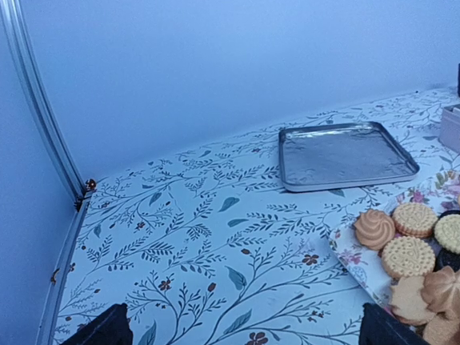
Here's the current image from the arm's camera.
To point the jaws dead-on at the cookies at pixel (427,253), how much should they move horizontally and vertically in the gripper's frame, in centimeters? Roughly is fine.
Aligning the claw with the cookies at pixel (427,253) in the tool frame takes 15 cm right and 5 cm down.
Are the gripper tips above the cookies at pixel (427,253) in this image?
No.
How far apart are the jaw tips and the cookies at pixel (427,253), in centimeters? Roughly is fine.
Straight-line range from the fingertips to the cookies at pixel (427,253): 18 cm.
